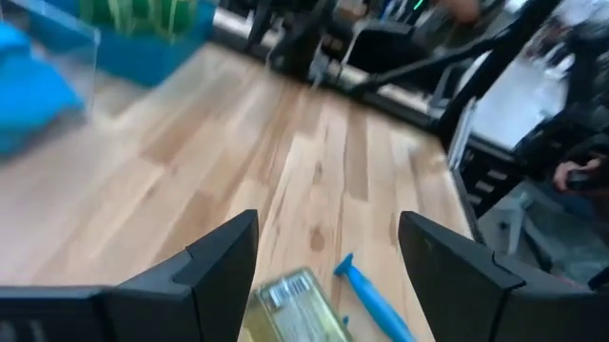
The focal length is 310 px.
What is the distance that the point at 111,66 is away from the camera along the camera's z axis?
448 mm

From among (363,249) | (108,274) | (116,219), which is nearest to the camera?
(108,274)

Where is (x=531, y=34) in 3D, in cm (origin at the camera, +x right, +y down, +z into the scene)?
(41.4, -25.6, 56.0)

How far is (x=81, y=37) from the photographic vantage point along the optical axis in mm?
343

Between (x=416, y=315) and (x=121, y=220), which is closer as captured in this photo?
(x=121, y=220)

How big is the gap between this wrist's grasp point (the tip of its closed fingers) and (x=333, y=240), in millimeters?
284

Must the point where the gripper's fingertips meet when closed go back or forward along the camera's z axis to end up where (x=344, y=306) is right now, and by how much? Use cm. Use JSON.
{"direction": "forward", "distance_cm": 21.7}

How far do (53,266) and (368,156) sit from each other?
0.458 meters

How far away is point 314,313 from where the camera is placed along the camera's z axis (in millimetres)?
237

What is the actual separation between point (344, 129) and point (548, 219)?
2350 millimetres

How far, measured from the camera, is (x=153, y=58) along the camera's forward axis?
0.440 m

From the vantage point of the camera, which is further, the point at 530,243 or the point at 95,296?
the point at 530,243

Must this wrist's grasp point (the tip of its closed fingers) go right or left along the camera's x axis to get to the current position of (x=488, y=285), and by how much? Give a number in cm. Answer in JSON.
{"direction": "right", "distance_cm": 2.8}

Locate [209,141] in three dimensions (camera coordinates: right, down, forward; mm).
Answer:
(-136, -45, 433)

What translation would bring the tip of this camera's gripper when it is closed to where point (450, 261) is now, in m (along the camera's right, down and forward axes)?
(0.026, 0.003, -0.033)

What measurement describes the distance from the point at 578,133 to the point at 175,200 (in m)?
0.812

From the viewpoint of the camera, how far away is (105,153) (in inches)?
13.88

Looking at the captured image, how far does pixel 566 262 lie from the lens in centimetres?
188.8

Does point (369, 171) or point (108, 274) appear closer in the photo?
point (108, 274)

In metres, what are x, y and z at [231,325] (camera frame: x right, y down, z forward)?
(-0.019, 0.039, 0.078)

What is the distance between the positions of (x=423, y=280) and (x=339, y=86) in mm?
634

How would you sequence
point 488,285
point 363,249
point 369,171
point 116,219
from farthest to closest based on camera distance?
point 369,171, point 363,249, point 116,219, point 488,285

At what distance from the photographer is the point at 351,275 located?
1.091 feet

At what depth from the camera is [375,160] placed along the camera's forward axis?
0.560 m

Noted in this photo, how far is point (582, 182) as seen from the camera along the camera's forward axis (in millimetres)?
574
